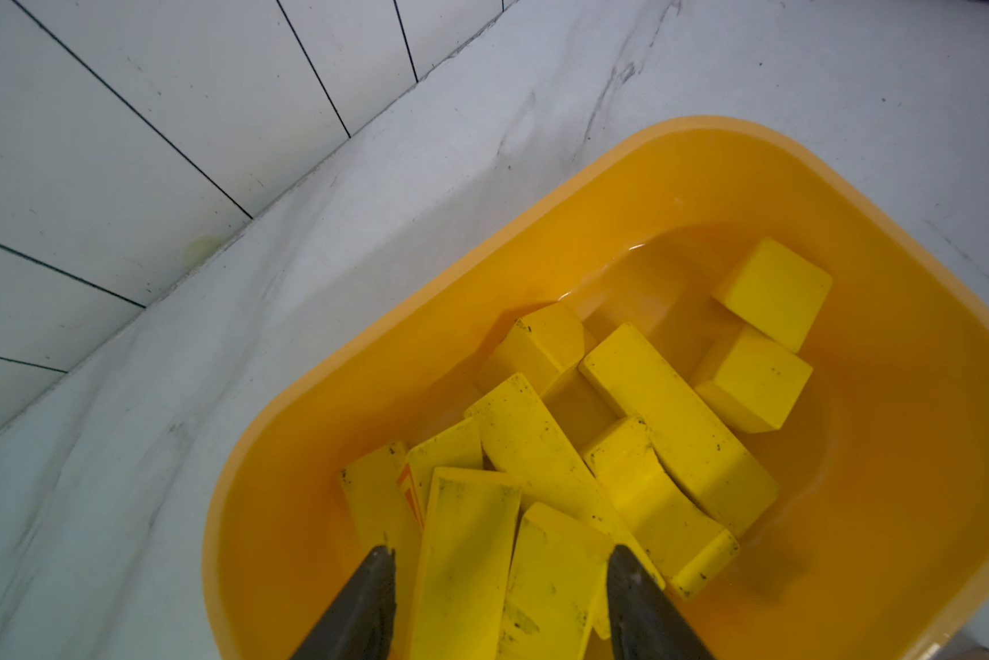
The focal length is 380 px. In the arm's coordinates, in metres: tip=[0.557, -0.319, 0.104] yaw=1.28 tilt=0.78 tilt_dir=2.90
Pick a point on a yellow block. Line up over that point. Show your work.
Yellow block: pixel (474, 496)
Going straight down, the gripper lands at: (496, 539)
Error right in the image ≈ -0.007 m
Error up in the image ≈ 0.013 m
Image right, in the arm's axes = (cos(yaw), sin(yaw)) = (cos(1.28), sin(1.28)) = (0.287, 0.958)
Image up, in the arm's axes = (-sin(yaw), cos(yaw)) = (-0.958, 0.287)
Move = error right · image right + error up · image up = -0.007 · (0.287, 0.958) + 0.013 · (-0.958, 0.287) = (-0.014, -0.003) m
Goal = tip + move = (0.557, -0.319) + (-0.014, -0.003) = (0.543, -0.322) m
Distance to move = √((-0.014)² + (-0.003)²) = 0.014 m
Lined up to begin with (within 0.02 m)? 0.014 < 0.02, so yes
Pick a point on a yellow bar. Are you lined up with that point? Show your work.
Yellow bar: pixel (718, 473)
Going straight down, the gripper lands at: (496, 539)
Error right in the image ≈ 0.090 m
Error up in the image ≈ 0.020 m
Image right, in the arm's axes = (cos(yaw), sin(yaw)) = (cos(1.28), sin(1.28)) = (0.287, 0.958)
Image up, in the arm's axes = (-sin(yaw), cos(yaw)) = (-0.958, 0.287)
Move = error right · image right + error up · image up = 0.090 · (0.287, 0.958) + 0.020 · (-0.958, 0.287) = (0.007, 0.092) m
Goal = tip + move = (0.557, -0.319) + (0.007, 0.092) = (0.564, -0.227) m
Distance to move = √(0.007² + 0.092²) = 0.092 m
Lined up (within 0.02 m)? 0.092 ≥ 0.02, so no
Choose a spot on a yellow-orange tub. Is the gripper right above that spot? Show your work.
Yellow-orange tub: pixel (885, 544)
Going straight down, the gripper lands at: (496, 539)
Error right in the image ≈ 0.130 m
Error up in the image ≈ -0.002 m
Image right, in the arm's axes = (cos(yaw), sin(yaw)) = (cos(1.28), sin(1.28)) = (0.287, 0.958)
Image up, in the arm's axes = (-sin(yaw), cos(yaw)) = (-0.958, 0.287)
Move = error right · image right + error up · image up = 0.130 · (0.287, 0.958) + (-0.002) · (-0.958, 0.287) = (0.039, 0.124) m
Goal = tip + move = (0.557, -0.319) + (0.039, 0.124) = (0.596, -0.195) m
Distance to move = √(0.039² + 0.124²) = 0.130 m
Lined up (within 0.02 m)? 0.130 ≥ 0.02, so no
